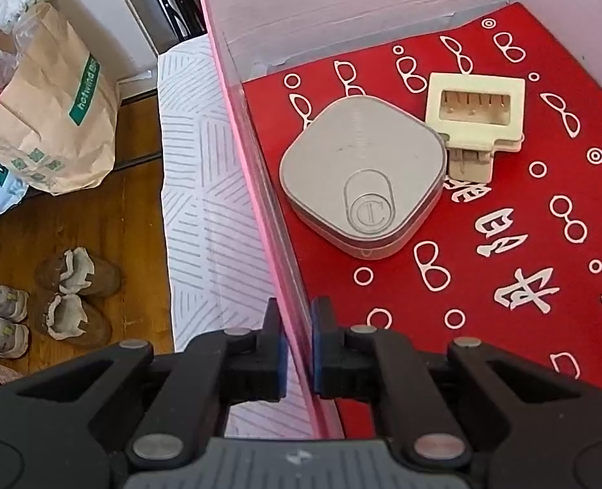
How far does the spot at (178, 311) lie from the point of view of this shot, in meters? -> 0.261 meters
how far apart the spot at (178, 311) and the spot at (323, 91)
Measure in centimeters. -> 15.6 centimeters
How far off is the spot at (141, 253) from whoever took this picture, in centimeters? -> 106.9 centimeters
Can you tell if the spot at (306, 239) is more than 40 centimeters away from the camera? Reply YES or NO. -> NO
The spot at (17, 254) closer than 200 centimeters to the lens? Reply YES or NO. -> YES
